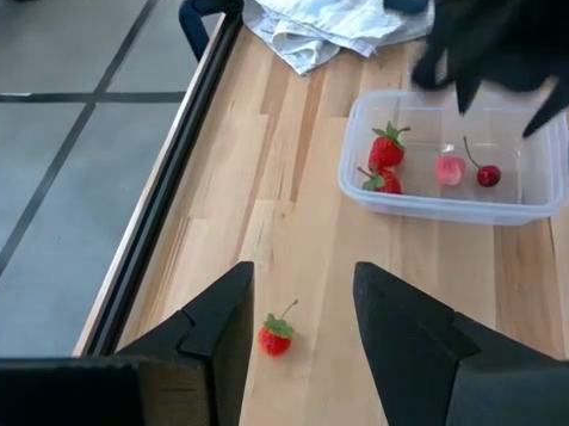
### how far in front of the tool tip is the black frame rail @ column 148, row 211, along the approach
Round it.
About 0.30 m.

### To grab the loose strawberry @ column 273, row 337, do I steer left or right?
Left.

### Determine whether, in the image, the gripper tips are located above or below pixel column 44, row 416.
Above.

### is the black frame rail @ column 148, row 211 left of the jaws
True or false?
True.

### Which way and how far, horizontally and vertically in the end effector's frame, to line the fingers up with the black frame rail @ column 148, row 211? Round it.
Left: 0.15 m / down: 0.08 m.

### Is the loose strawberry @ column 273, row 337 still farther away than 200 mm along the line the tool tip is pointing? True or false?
False.

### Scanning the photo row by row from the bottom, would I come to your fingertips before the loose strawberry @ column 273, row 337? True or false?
False.

